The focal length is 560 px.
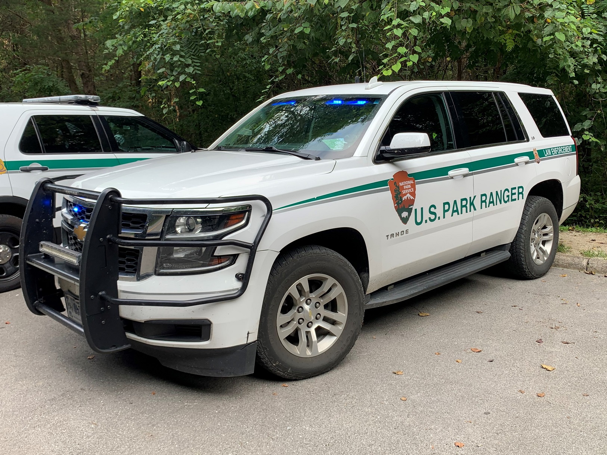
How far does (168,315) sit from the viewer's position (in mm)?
3172

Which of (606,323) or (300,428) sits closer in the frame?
(300,428)

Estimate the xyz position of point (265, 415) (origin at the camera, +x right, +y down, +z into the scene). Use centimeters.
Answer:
(-23, 111, 331)

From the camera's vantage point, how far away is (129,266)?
129 inches

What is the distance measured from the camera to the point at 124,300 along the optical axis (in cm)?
314

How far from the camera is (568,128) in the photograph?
6305mm

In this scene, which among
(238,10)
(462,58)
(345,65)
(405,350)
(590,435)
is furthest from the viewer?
(462,58)

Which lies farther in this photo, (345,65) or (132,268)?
(345,65)

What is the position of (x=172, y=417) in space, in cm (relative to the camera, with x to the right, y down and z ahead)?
(-77, 112, 327)

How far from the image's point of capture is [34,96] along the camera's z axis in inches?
479

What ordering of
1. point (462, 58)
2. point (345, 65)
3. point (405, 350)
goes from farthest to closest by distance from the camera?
point (462, 58)
point (345, 65)
point (405, 350)

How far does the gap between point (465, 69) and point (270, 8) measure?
5.32 m

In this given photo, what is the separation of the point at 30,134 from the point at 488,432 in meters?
5.40

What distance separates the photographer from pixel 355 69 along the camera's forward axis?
847 centimetres

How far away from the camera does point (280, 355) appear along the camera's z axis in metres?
3.54

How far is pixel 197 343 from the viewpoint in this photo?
3.23m

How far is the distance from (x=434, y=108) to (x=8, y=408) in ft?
12.6

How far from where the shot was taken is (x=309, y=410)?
11.0 ft

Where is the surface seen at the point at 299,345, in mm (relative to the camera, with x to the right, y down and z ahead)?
(-27, 780, 3674)

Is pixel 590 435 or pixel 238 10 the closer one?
pixel 590 435

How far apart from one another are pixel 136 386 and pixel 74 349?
3.02 ft

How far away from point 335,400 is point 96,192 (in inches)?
77.2

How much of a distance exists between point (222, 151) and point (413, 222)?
1.66 m
